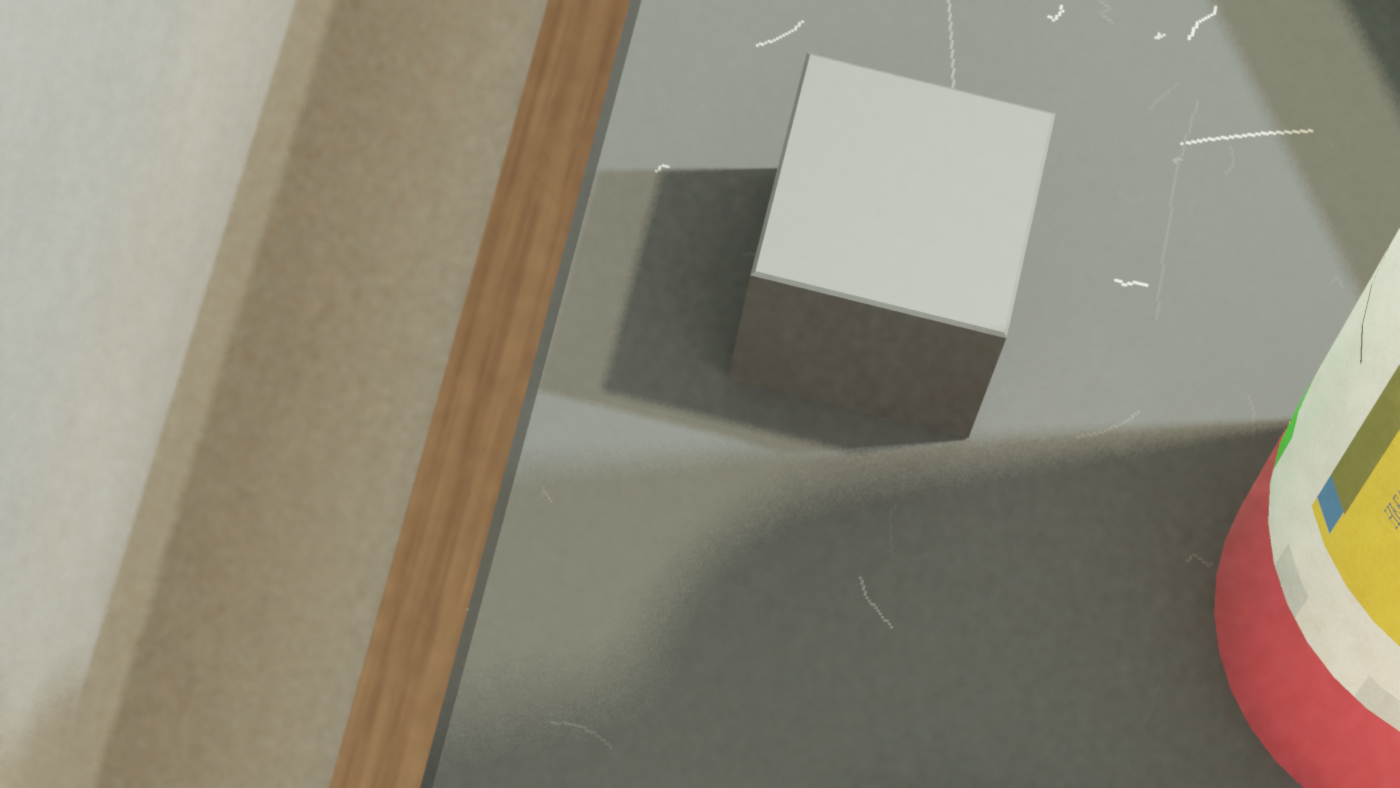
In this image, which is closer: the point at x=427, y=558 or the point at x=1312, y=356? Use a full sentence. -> Comparing the point at x=427, y=558 with the point at x=1312, y=356, the nearer to the camera is the point at x=1312, y=356.
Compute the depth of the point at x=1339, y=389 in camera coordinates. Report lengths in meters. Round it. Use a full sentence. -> The camera's distance to the point at x=1339, y=389 comes out to 0.53 m.
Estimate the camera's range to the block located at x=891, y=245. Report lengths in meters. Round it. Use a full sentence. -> The z-distance from the camera to the block located at x=891, y=245 is 0.58 m.
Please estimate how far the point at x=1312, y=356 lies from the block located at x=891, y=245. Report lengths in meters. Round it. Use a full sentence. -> Going straight from the point at x=1312, y=356 to the block located at x=891, y=245 covers 0.09 m.
